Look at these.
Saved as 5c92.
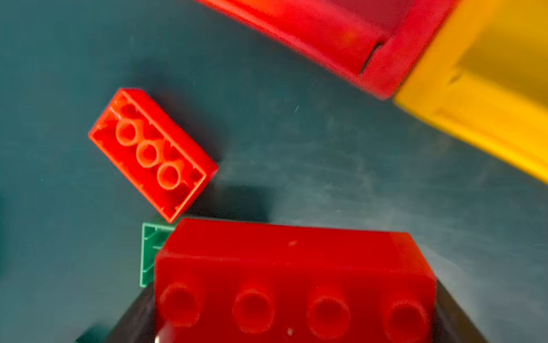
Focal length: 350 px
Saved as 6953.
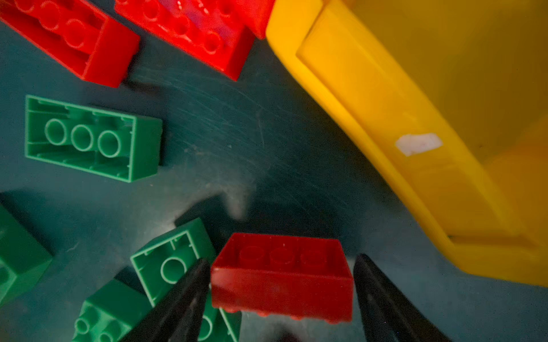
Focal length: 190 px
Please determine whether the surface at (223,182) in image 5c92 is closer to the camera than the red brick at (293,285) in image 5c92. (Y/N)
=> N
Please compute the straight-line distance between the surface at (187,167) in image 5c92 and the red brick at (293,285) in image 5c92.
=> approx. 0.119 m
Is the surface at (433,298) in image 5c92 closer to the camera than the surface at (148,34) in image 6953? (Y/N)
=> Y
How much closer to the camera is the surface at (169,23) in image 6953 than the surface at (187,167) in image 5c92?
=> 0.098 m
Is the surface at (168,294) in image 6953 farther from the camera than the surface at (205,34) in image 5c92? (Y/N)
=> N
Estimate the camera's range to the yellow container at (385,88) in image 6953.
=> approx. 0.061 m
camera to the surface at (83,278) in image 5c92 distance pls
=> approx. 0.235 m
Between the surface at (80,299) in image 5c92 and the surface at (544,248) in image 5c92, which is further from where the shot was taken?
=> the surface at (80,299) in image 5c92
